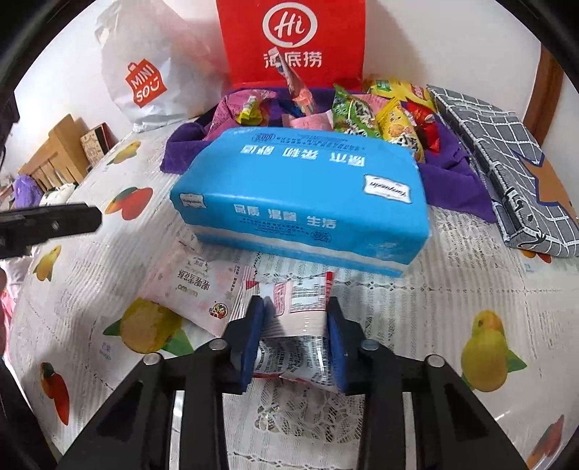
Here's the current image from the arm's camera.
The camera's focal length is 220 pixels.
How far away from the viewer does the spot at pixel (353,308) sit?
13.3 cm

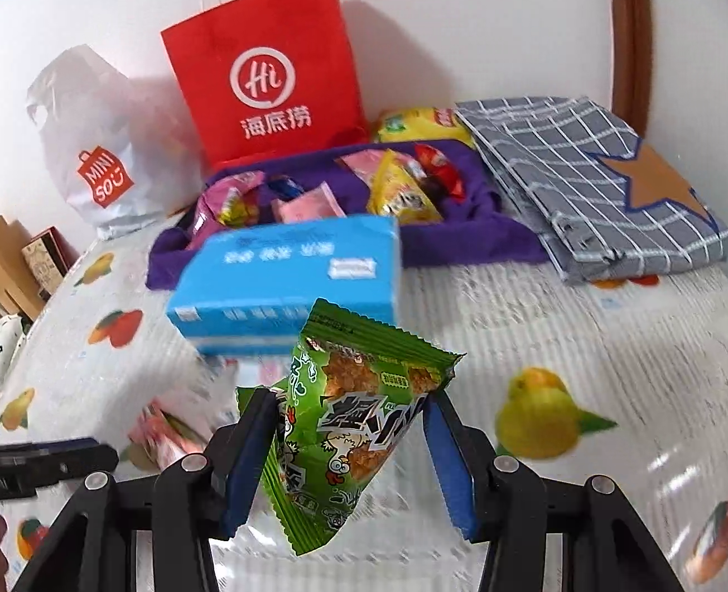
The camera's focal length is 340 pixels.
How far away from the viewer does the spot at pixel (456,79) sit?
44.8 cm

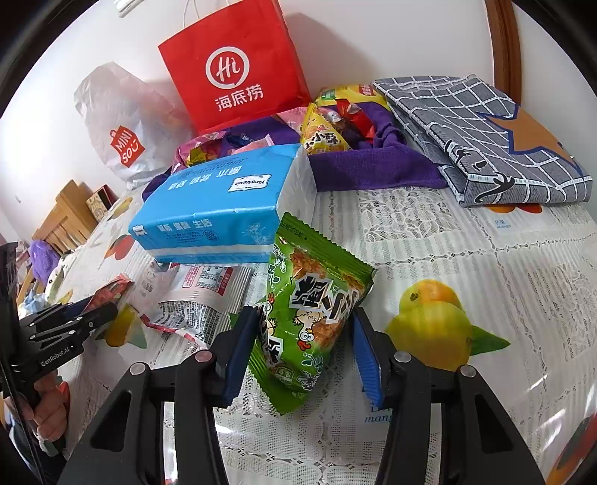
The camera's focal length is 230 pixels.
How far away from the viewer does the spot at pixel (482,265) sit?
12.3 cm

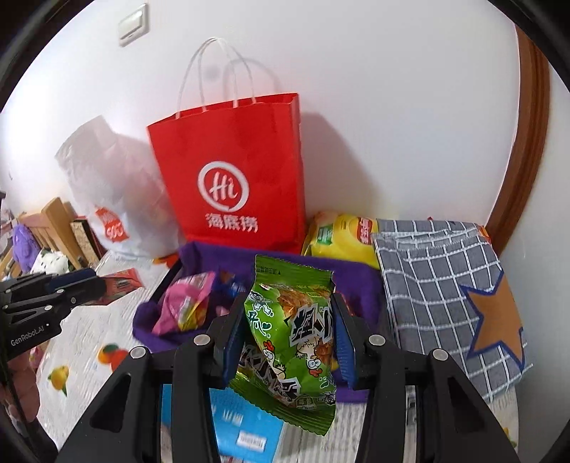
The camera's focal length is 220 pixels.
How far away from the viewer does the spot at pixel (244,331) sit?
9.5 cm

